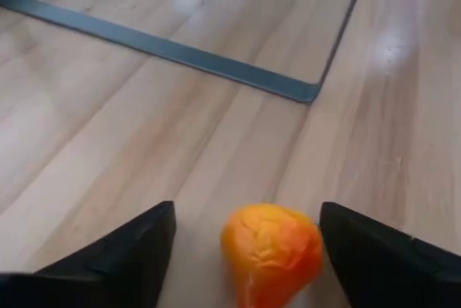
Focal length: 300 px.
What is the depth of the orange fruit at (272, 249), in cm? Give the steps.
Real span ≈ 3.0 cm
Edges: (262, 205), (286, 303)
Span in the image = sqrt((286 - 262)^2 + (303 - 205)^2) = 101 px
Distance = focal length * real span / span in the image = 300 * 3.0 / 101 = 8.9 cm
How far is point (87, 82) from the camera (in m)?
0.134
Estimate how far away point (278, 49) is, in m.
0.154
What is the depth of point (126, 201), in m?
0.103
